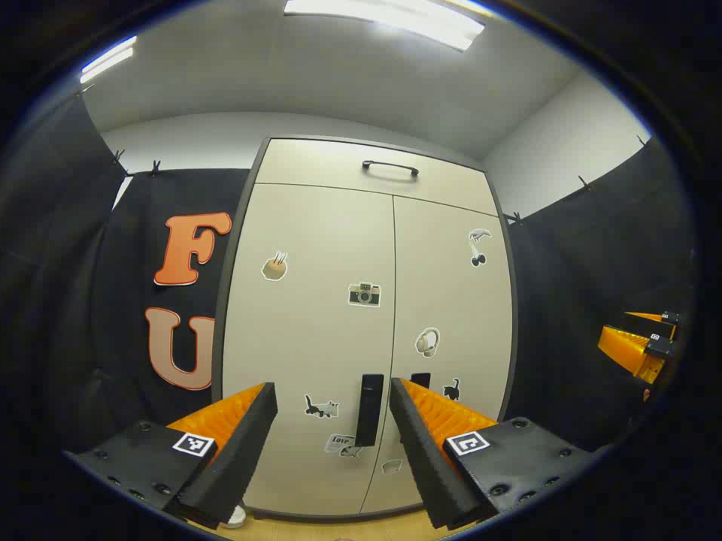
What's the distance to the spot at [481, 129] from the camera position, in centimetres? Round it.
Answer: 162
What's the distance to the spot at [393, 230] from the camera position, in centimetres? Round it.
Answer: 40
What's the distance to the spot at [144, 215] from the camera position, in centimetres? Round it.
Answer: 68
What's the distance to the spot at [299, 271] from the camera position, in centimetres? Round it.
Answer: 36
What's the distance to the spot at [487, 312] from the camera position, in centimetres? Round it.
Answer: 38
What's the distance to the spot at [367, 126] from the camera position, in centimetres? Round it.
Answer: 181
